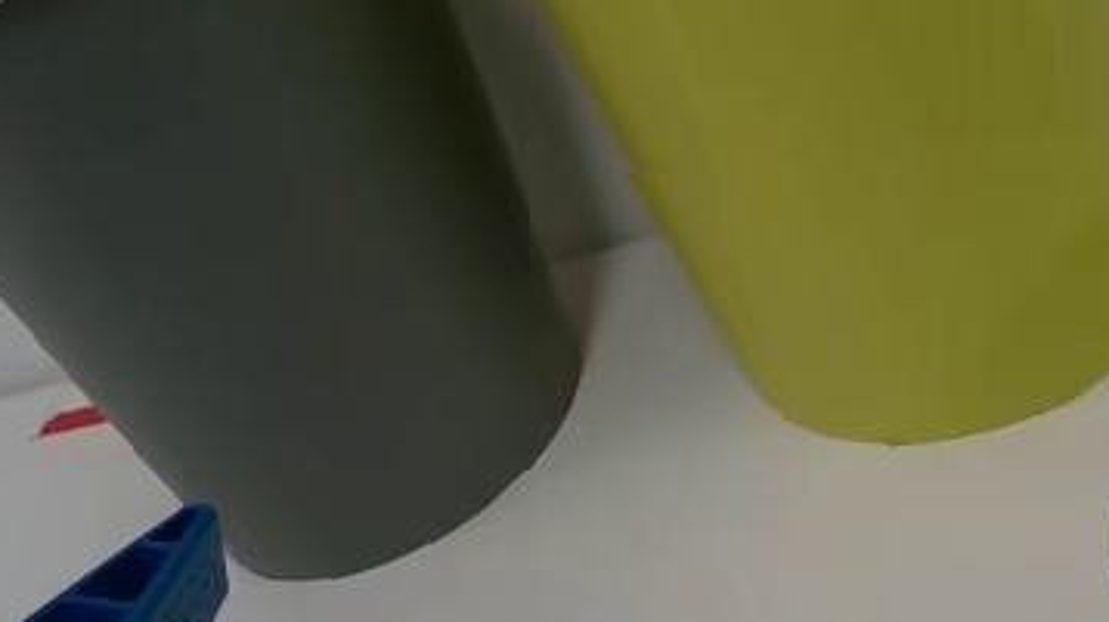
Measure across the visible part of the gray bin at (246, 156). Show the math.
Physical size ≈ 16.3 cm
Opposite edges: (8, 300), (494, 132)
Size in the image = √((494 - 8)² + (300 - 132)²) = 514 px
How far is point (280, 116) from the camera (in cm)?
35.0
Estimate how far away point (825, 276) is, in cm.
35.1
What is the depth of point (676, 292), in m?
0.511
